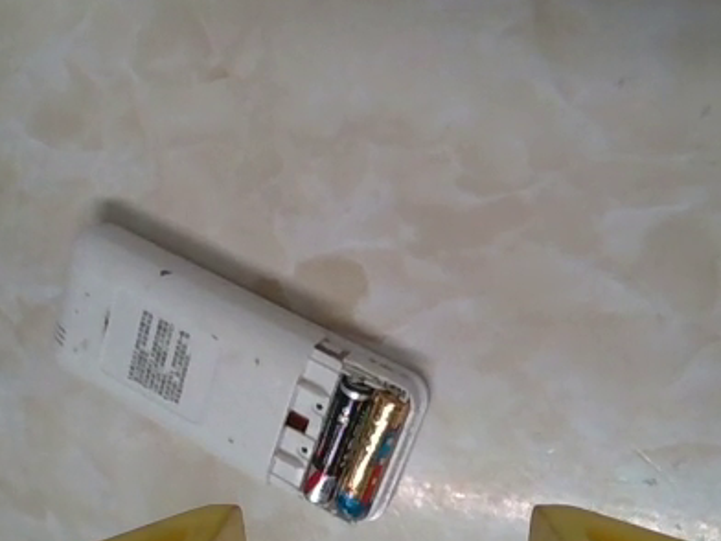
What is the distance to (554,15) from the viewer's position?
0.607ft

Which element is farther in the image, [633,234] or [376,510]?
[376,510]

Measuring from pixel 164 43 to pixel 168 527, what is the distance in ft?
0.61

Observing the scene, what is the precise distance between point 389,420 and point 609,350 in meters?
0.07

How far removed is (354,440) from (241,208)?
3.17 inches

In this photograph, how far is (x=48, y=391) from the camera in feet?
0.92

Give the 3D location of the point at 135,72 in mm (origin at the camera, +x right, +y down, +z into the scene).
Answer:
(-74, -65, 239)

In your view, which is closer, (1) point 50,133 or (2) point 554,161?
(2) point 554,161

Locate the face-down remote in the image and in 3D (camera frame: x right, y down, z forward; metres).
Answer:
(190, 352), at (-0.053, 0.026, 0.228)

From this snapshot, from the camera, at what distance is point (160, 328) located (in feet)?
0.76

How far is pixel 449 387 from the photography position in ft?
0.70

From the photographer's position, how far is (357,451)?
0.712 ft

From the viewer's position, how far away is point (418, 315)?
215 mm

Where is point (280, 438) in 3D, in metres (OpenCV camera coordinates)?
(-0.024, 0.052, 0.223)

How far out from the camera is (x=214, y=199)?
9.29 inches

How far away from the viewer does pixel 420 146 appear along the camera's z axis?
0.20m

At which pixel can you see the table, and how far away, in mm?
[677,94], 177 mm

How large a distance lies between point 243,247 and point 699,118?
0.454ft

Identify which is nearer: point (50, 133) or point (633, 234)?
point (633, 234)
